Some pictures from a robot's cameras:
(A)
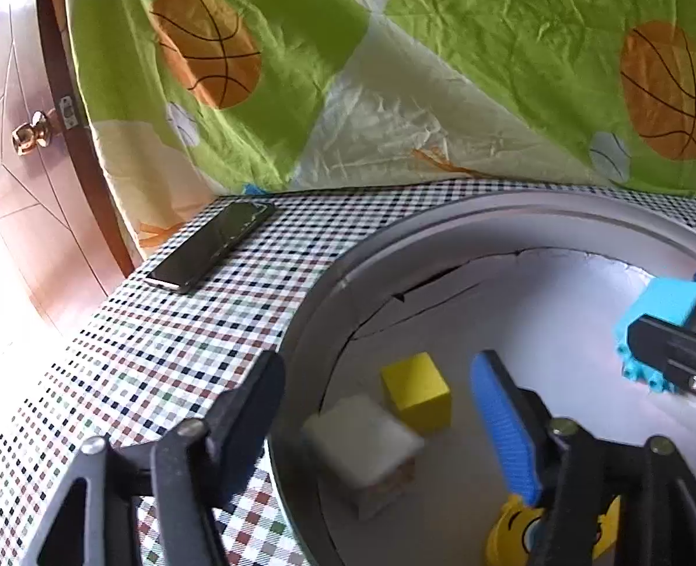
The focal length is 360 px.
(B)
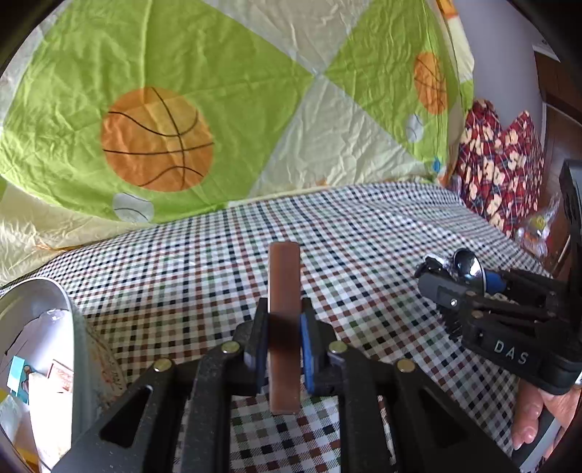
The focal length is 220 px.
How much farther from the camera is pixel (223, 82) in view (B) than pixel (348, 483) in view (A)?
101 mm
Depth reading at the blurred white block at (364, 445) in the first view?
128 mm
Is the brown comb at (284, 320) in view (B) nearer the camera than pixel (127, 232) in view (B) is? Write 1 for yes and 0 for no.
1
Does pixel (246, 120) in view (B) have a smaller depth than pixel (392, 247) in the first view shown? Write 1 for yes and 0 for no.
0
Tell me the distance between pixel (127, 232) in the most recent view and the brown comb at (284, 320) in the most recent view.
329 mm
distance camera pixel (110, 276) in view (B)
219 mm
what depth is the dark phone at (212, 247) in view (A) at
351 mm
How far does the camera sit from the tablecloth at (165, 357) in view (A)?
242 mm
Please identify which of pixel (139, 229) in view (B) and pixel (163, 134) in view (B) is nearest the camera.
Pixel (163, 134) in view (B)
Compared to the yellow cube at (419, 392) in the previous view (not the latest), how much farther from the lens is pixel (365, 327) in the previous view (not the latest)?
68 mm
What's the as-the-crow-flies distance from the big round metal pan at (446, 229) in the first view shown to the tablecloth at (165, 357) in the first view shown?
223 mm
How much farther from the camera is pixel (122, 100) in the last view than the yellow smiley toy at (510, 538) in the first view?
85 mm
